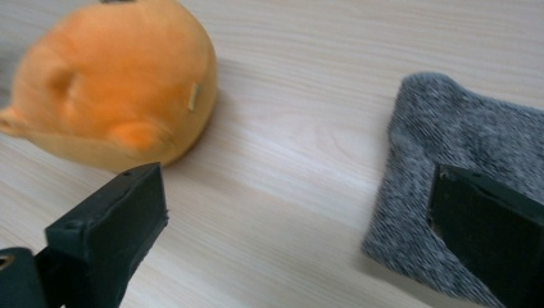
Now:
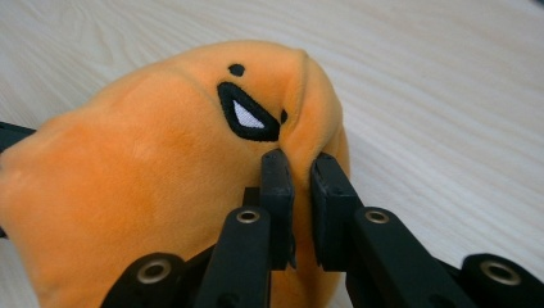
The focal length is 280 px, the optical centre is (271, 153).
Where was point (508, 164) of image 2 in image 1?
[356, 58]
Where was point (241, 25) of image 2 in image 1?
hidden
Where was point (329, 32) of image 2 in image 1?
[235, 15]
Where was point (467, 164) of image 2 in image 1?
[334, 64]
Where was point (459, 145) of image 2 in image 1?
[328, 56]
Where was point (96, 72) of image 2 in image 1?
hidden
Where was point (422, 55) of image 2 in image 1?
[297, 15]
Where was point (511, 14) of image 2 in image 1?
out of view
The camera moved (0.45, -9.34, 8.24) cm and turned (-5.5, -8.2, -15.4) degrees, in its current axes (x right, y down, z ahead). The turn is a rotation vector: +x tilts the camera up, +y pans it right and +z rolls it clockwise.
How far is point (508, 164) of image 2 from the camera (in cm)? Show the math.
Match in image 1: (356, 58)
Lens distortion: small
With the camera's turn undone = (356, 58) rotated by (5.5, 8.2, 15.4) degrees = (435, 55)
Shift in y = 55 − 164 = -109 px
Pixels from centre = 55 − 153 = -98 px
Depth = (focal length × move down − pixels from centre × move ahead) ÷ shift = (280 × (-9.34) − (-98) × 8.24) ÷ (-109) = (-2615.2 − (-807.52)) ÷ (-109) = -1807.68 ÷ (-109) = 16.6 cm
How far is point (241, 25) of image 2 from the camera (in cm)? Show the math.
Match in image 1: hidden, so can't triangulate
Depth ≈ 24.6 cm
